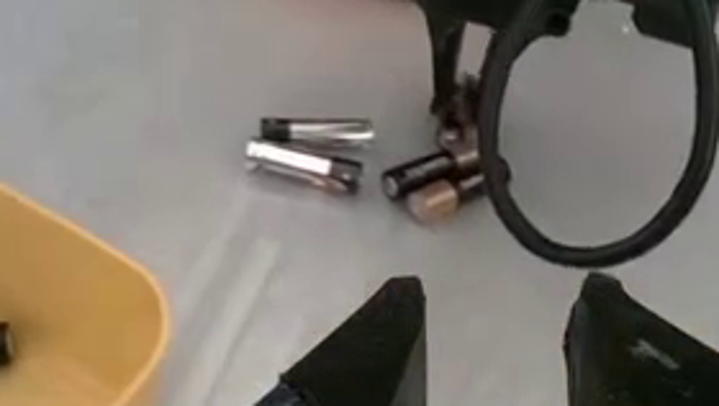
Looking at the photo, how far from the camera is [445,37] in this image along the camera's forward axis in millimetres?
360

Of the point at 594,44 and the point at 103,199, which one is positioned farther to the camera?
the point at 594,44

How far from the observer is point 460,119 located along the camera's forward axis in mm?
380

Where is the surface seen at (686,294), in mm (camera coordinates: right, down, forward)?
(133, 37, 333)

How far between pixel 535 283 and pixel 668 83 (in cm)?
18.2

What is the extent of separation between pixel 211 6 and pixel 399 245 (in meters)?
0.195

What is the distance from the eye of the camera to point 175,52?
416 mm

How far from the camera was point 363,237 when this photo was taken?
0.336 metres

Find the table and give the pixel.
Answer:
[360,283]

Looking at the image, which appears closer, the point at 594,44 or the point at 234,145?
the point at 234,145

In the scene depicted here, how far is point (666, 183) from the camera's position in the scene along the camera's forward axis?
0.383 m

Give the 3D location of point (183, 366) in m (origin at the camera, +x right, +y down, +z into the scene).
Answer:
(-0.059, 0.055, 0.284)

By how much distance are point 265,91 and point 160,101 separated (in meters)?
0.050

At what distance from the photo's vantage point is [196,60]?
0.413 meters

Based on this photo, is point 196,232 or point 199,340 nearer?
point 199,340

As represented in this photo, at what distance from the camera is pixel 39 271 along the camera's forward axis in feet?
0.847

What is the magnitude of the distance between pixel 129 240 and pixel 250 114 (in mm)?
92

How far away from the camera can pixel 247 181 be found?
0.354m
